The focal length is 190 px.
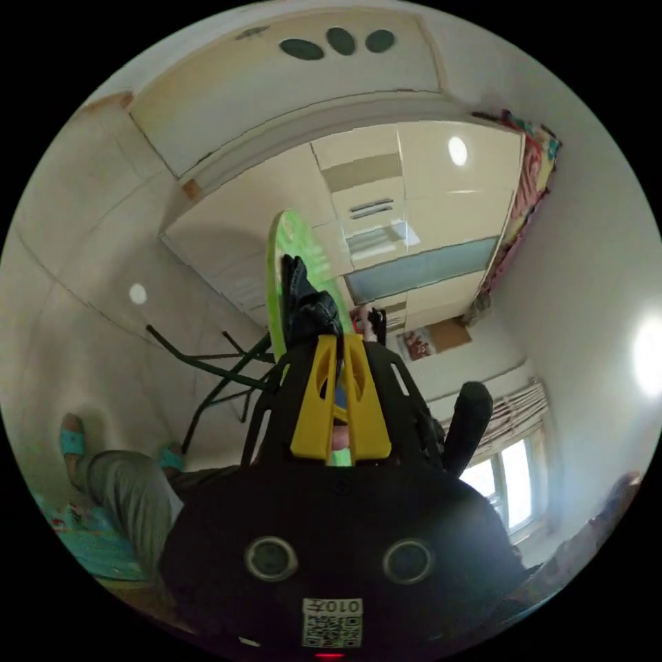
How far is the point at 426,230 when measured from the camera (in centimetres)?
110.1

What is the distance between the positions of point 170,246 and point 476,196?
1.903 m

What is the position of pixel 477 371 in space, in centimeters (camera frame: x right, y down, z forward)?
(207.6, 47.5, 230.3)

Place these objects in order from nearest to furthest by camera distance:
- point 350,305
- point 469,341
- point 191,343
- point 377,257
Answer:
point 191,343
point 377,257
point 350,305
point 469,341

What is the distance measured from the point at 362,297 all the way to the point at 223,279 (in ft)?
3.734

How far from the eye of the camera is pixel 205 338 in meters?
1.035

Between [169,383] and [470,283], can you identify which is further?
[470,283]

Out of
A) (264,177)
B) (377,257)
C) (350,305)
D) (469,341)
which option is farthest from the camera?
(469,341)

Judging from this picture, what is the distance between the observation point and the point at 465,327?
256.2 centimetres

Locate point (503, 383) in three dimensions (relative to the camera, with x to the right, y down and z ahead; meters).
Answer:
(2.403, 0.639, 2.044)

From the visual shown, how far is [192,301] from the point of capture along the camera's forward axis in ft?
3.236

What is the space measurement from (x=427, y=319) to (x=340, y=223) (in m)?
1.900

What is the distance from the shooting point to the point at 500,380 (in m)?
2.084

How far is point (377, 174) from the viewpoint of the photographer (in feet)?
2.416

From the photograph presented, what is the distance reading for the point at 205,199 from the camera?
2.162 feet

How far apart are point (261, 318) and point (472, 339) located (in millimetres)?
2876

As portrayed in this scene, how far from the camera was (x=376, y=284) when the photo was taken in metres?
1.558

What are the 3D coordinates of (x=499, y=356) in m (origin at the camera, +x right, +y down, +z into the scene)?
(2.493, 0.268, 2.252)

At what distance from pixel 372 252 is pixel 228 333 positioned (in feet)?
3.772

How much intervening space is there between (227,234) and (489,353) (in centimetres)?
335.3

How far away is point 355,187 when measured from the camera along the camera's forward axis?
0.790m

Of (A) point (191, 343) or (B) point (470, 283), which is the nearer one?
(A) point (191, 343)

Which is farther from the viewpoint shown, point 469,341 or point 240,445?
point 469,341
